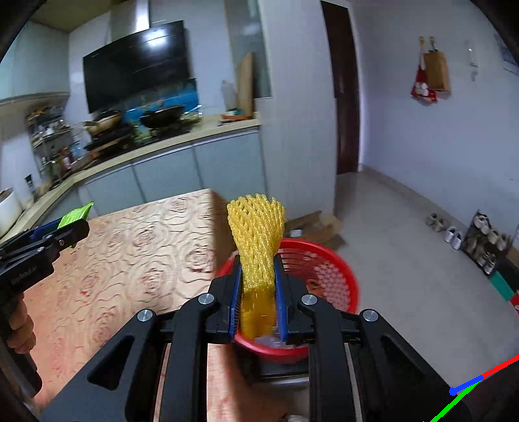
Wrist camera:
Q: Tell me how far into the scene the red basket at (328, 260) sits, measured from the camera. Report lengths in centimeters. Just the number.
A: 31.3
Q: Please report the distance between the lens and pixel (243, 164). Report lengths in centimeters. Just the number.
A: 113.1
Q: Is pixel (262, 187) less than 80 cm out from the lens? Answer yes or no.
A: no
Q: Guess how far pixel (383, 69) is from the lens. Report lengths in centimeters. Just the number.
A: 125.1
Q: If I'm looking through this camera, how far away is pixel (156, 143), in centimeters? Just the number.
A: 93.8
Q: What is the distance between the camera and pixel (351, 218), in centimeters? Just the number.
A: 144.0
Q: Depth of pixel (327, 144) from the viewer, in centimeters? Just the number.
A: 92.5
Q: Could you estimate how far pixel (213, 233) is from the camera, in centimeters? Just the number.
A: 38.4
